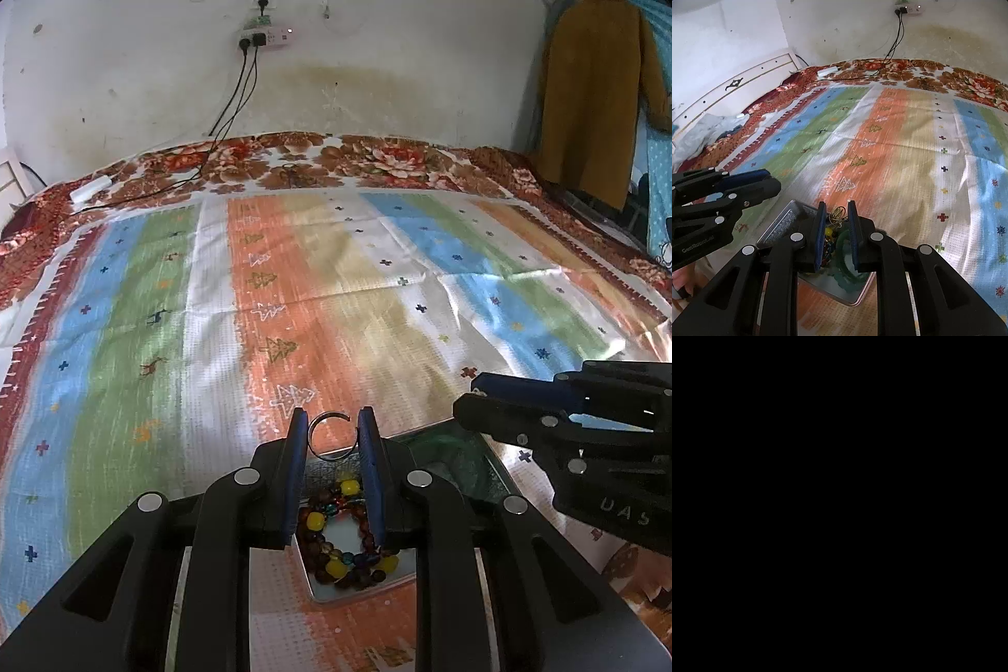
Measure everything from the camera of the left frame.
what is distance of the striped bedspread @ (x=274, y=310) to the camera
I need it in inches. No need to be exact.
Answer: 15 inches.
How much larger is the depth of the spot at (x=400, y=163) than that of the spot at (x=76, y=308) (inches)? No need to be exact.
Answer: 22 inches.
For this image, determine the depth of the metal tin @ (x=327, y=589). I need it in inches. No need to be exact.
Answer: 6 inches.
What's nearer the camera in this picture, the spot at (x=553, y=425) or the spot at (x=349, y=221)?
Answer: The spot at (x=553, y=425).
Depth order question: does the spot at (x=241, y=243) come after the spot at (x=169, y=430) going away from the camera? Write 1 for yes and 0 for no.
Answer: 1
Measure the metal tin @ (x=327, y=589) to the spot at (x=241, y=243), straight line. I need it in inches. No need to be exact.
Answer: 20 inches.
